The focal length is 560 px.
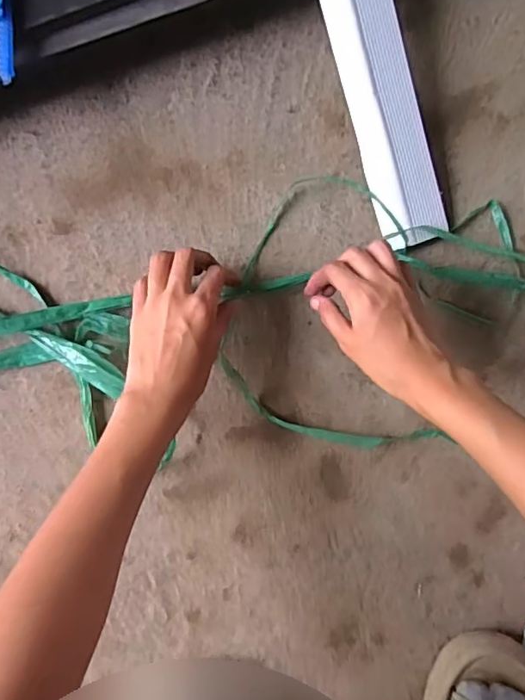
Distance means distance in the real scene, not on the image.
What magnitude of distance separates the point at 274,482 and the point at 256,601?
103 mm

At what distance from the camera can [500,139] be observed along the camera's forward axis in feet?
1.69

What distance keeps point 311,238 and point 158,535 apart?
0.29 m

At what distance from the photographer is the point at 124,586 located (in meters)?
0.47

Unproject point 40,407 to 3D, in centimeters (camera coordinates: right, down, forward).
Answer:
(-18.6, 4.8, 46.7)

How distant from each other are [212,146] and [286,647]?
0.44m

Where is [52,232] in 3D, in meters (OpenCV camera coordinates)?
(-0.178, -0.099, 0.472)

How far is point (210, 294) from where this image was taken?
1.350 ft

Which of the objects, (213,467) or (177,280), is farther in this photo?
(213,467)

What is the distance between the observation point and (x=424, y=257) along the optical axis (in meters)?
0.50

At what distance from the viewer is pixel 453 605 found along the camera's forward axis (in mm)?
490

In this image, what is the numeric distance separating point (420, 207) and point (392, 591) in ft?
1.11

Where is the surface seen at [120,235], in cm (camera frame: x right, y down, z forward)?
(-12.2, -9.8, 47.8)

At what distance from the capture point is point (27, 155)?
1.552 ft

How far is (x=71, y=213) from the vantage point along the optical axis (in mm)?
474

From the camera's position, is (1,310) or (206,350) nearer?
(206,350)

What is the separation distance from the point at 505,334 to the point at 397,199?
0.526 ft

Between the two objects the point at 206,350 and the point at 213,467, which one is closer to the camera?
the point at 206,350

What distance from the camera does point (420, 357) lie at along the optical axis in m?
0.37

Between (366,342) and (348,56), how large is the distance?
245mm

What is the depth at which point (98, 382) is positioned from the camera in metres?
0.45
